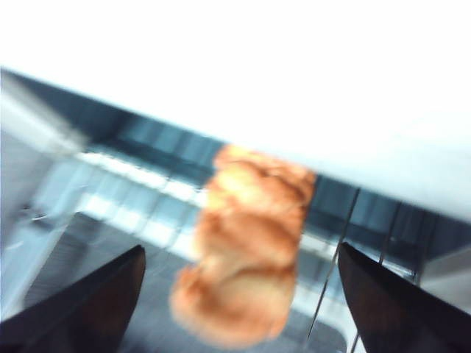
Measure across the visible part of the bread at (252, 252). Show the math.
Actual size ~ 5.0 cm
Endpoints: (194, 234), (296, 267)
Size in the image = sqrt((296 - 194)**2 + (267 - 234)**2) = 107 px
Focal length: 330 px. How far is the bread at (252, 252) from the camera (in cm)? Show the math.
Depth = focal length * actual size / size in the image = 330 * 5.0 / 107 = 15.4 cm
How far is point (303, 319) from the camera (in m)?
0.246
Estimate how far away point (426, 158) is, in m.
0.102
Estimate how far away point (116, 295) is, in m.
0.099
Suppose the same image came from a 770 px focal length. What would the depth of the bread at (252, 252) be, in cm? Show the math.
Depth = focal length * actual size / size in the image = 770 * 5.0 / 107 = 36.0 cm
